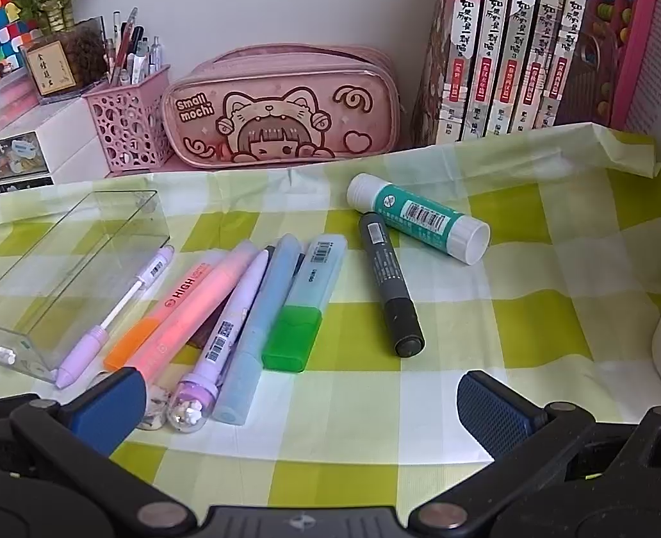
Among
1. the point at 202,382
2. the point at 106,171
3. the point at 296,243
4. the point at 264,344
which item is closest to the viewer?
the point at 202,382

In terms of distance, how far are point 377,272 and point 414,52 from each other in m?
0.283

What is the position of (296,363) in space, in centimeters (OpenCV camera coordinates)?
(-1.8, 5.0, 24.8)

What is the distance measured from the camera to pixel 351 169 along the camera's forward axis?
1.248ft

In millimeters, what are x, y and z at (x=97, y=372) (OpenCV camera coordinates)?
(-142, 64, 263)

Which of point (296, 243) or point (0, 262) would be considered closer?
point (296, 243)

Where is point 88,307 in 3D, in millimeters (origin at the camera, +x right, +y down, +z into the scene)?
(-174, 28, 313)

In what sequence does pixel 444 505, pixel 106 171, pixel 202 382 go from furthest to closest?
pixel 106 171 → pixel 202 382 → pixel 444 505

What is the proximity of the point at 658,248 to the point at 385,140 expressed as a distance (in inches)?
10.19

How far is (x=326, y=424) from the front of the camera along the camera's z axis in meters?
0.226

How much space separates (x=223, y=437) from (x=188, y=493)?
3.5cm

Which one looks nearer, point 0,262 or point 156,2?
point 0,262

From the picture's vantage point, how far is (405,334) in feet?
0.820

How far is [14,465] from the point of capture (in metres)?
0.071

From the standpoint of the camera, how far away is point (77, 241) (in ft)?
1.285

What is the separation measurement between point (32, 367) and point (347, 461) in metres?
0.201

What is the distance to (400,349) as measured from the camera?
0.822 feet

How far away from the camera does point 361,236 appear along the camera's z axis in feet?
1.150

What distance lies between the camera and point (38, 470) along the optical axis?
0.224ft

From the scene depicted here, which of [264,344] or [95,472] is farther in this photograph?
[264,344]

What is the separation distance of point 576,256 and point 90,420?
308 mm

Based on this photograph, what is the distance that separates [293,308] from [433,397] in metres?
0.095

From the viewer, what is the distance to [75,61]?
0.425 meters
